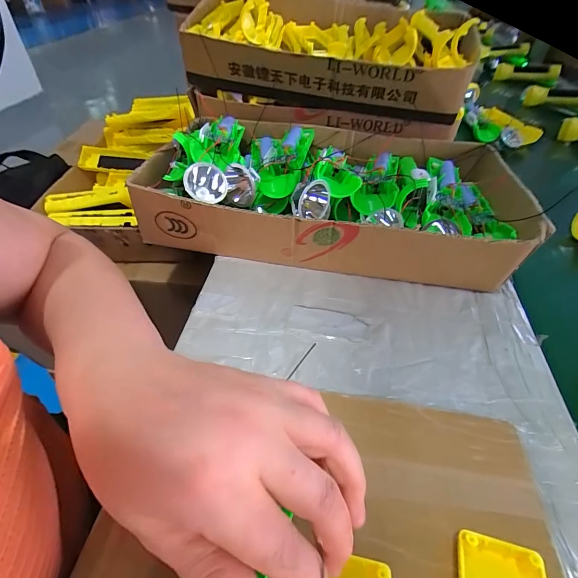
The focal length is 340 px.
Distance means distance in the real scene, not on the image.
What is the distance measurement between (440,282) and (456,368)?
10.0 centimetres

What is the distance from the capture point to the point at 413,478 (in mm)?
232

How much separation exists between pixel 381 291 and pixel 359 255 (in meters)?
0.047

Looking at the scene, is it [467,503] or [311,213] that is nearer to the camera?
[467,503]

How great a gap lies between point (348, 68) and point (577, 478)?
481 millimetres

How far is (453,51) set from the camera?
45.1 cm

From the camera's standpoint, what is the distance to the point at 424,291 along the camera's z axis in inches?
14.46

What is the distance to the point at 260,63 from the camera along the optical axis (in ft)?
1.516

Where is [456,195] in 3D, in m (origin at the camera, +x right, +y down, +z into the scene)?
(0.201, -0.113, 0.405)

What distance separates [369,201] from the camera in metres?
0.398

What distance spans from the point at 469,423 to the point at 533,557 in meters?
0.088

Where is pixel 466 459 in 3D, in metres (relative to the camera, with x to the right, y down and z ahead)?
(0.127, 0.122, 0.241)

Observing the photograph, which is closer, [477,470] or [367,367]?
[477,470]

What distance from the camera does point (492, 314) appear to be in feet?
1.140

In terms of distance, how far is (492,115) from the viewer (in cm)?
69.9

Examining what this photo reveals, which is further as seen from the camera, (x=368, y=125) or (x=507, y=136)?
(x=507, y=136)

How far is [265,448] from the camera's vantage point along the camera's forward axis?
145mm

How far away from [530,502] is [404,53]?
1.632ft

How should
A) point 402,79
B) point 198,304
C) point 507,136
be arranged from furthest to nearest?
point 507,136, point 402,79, point 198,304

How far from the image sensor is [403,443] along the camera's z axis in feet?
0.807

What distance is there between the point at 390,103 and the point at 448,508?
47.0cm

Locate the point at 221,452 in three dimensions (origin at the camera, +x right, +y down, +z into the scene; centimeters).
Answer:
(-2.7, 6.5, 13.5)

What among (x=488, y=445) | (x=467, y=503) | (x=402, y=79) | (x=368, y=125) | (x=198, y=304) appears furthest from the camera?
(x=368, y=125)
